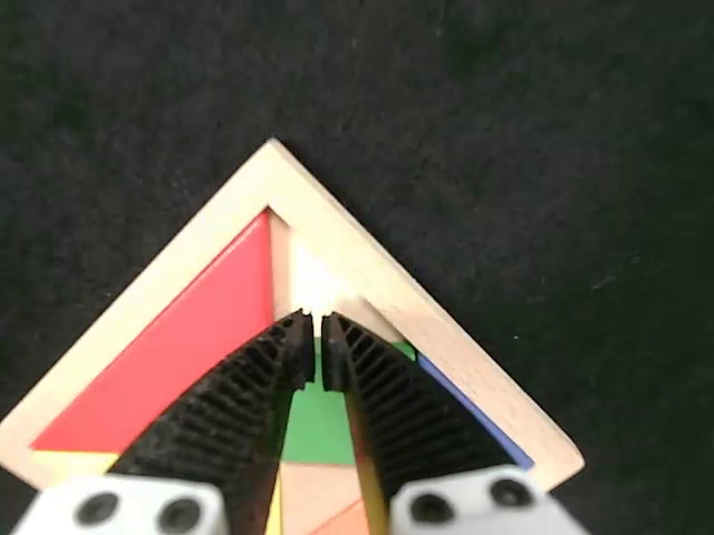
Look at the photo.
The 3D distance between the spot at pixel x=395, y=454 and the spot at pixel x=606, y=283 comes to 7.6 cm.
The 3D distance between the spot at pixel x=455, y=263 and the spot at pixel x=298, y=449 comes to 6.6 cm.
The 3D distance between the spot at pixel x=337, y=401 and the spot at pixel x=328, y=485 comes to 2.9 cm.
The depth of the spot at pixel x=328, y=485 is 14.2 cm.
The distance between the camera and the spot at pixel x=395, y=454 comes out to 8.5 cm.
